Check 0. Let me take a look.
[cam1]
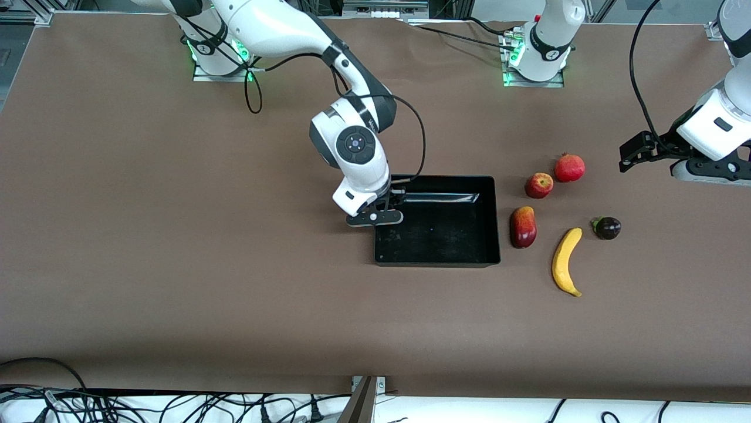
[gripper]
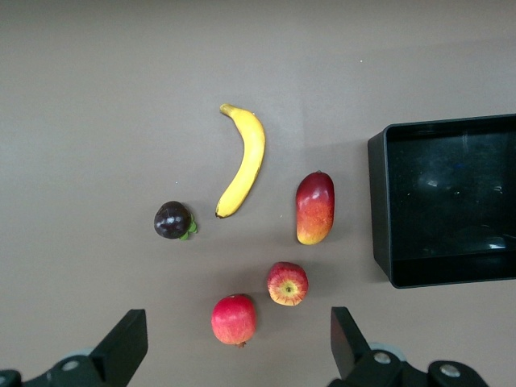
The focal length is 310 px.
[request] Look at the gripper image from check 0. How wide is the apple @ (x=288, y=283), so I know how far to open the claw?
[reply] ~6.7 cm
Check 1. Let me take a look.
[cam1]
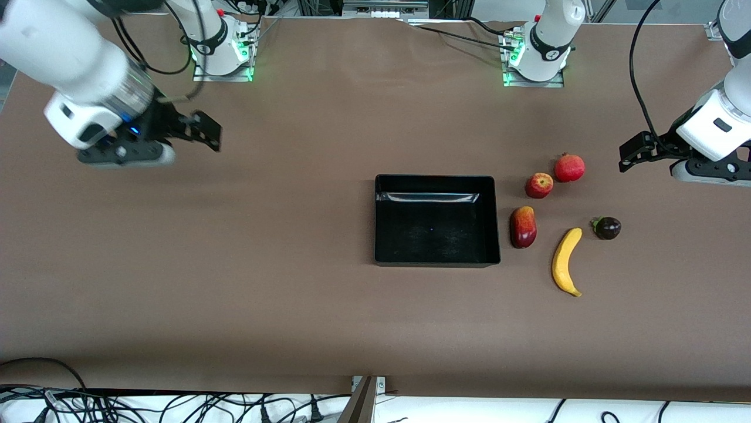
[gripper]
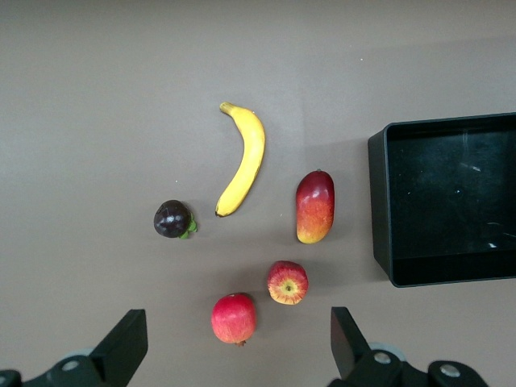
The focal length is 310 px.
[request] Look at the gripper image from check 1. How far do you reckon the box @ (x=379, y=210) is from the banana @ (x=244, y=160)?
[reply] ~22.9 cm
